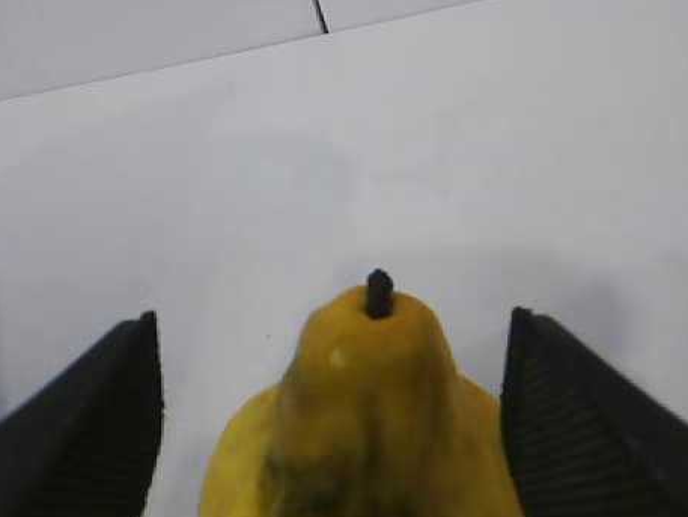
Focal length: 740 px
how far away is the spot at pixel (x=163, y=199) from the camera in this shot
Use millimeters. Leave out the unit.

330

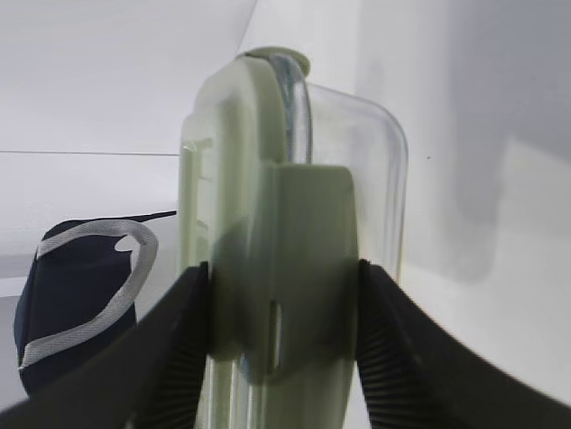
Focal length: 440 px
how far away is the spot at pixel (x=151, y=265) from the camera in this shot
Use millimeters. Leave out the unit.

388

